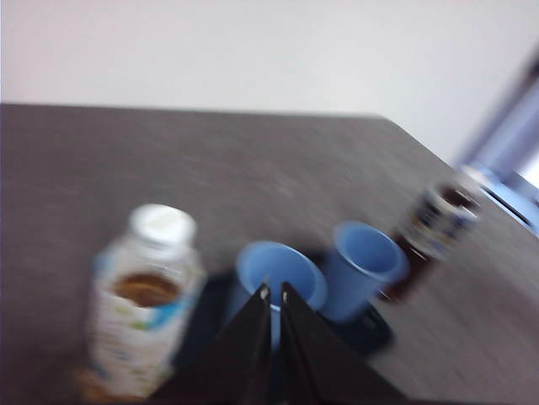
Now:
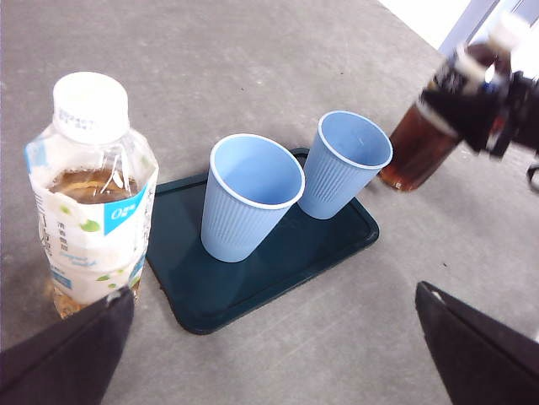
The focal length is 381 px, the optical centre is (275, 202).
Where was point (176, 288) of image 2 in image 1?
hidden
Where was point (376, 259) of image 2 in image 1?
[391, 366]
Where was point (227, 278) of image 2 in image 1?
hidden
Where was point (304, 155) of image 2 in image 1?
[321, 258]
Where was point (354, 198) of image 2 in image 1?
[369, 305]
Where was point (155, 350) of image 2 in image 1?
out of view
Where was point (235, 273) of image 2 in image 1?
hidden
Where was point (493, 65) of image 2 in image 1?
moved
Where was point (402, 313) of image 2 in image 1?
out of view
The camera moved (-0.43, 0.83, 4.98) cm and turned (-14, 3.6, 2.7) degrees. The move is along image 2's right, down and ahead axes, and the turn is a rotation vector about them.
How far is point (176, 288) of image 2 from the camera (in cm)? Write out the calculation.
Match in image 1: hidden, so can't triangulate
Estimated depth ≈ 35.0 cm
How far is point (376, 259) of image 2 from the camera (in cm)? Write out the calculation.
Match in image 1: (391, 366)
Lens distortion: small
Corrected for the turn = (391, 366) rotated by (14, -3.6, -2.7) degrees = (363, 258)
Shift in x = 363 − 376 = -13 px
Pixels from centre = 363 − 275 = 88 px
Depth = (focal length × move right − pixels from centre × move ahead) ÷ shift = (381 × (-0.43) − 88 × 4.98) ÷ (-13) = (-163.83 − 438.24) ÷ (-13) = -602.07 ÷ (-13) = 46.3 cm
